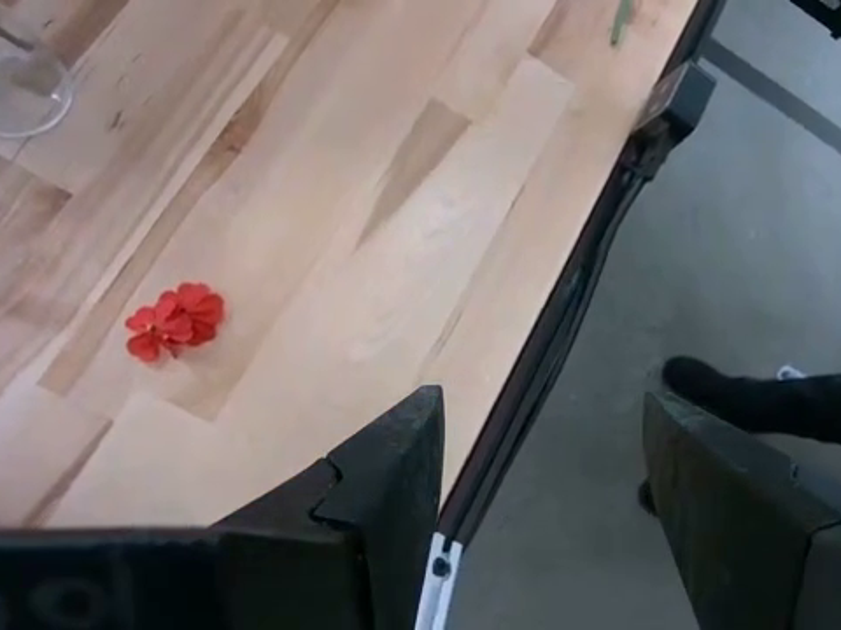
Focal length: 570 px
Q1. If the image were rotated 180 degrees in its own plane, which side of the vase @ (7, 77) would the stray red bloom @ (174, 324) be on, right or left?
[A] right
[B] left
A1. [B]

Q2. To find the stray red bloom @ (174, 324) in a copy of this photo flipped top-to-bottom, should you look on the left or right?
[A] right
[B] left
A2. [B]

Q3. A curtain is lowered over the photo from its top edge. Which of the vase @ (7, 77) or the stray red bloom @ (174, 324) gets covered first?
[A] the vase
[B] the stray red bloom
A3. [A]

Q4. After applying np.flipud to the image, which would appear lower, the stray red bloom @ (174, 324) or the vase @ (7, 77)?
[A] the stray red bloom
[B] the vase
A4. [B]

